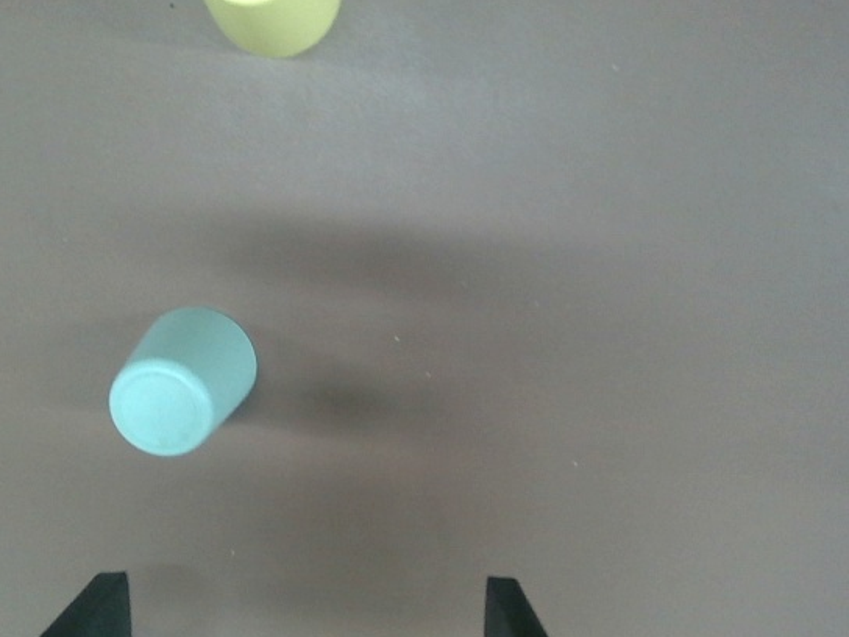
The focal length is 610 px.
### What is the depth value of the blue cup at (188, 375)?
314 mm

### Operator check: the blue cup at (188, 375) left or right of TCP?
left

### Please report the up or down distance, in the wrist camera image, between the gripper's pointing line and the blue cup at (188, 375).
up: 40 mm

### Compute the up-down displacement of the yellow cup at (278, 25) from the gripper's pointing axis in the gripper's frame.
up: 211 mm

